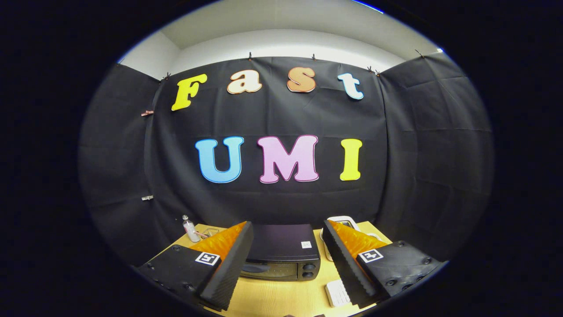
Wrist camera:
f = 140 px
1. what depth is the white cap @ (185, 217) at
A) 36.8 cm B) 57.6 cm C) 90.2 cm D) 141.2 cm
B)
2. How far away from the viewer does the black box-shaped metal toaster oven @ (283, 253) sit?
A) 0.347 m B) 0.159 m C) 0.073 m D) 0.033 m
A)
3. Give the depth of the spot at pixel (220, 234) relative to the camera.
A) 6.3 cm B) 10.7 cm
B)
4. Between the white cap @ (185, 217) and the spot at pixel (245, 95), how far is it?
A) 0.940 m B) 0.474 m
A)
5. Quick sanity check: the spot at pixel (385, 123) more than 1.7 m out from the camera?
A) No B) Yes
A)
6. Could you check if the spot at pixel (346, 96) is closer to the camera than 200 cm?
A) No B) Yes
B)
